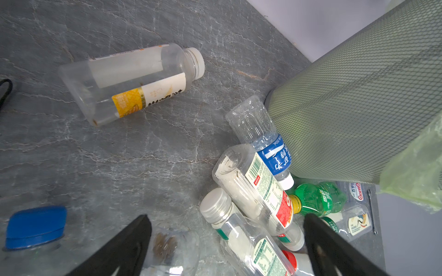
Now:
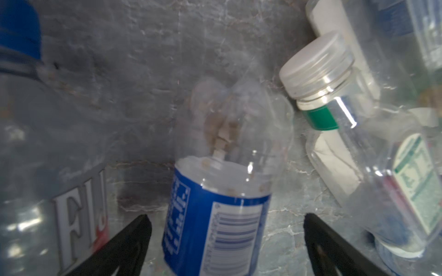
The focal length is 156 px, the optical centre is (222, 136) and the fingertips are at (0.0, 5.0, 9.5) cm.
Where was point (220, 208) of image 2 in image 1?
out of view
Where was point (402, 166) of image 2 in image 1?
[257, 258]
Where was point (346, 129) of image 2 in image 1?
[234, 238]
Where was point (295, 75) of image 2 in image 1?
[207, 212]
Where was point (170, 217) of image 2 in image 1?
out of view
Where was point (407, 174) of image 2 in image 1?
[261, 262]
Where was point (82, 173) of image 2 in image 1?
out of view
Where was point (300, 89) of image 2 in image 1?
[211, 219]
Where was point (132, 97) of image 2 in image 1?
[106, 233]
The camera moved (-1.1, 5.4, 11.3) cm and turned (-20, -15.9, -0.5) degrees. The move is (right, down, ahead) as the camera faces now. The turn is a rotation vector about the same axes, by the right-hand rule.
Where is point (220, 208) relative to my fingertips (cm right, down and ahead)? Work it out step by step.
In image 1: out of view, so can't triangulate
Depth by eye ~ 6.8 cm
Right of the camera = (x - centre x) * depth / focal length = (220 - 222) * 6.8 / 156 = -0.1 cm
Down from the camera = (y - centre y) * depth / focal length = (208 - 136) * 6.8 / 156 = 3.1 cm
Offset = (right, down, depth) - fingertips = (-0.1, 3.1, 6.8) - (0.0, 5.0, 9.5) = (-0.1, -1.9, -2.7) cm
Between the fingers? no
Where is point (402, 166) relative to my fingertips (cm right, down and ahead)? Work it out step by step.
In image 1: (257, 258)
Lens distortion: small
With the camera's turn undone = (257, 258) rotated by (20, 15.9, 0.5) degrees = (295, 194)
Parallax in x = 295 - 402 = -107 px
Pixels from centre = 295 - 222 = 73 px
Depth = (focal length * move right - pixels from centre * move ahead) / parallax = (156 * (-1.1) - 73 * 11.3) / (-107) = (-171.6 - 824.9) / (-107) = -996.5 / (-107) = 9.3 cm
Right of the camera = (x - centre x) * depth / focal length = (402 - 222) * 9.3 / 156 = 10.7 cm
Down from the camera = (y - centre y) * depth / focal length = (166 - 136) * 9.3 / 156 = 1.8 cm
Offset = (right, down, depth) - fingertips = (10.7, 1.8, 9.3) - (0.0, 5.0, 9.5) = (10.7, -3.2, -0.2) cm
Between the fingers? no
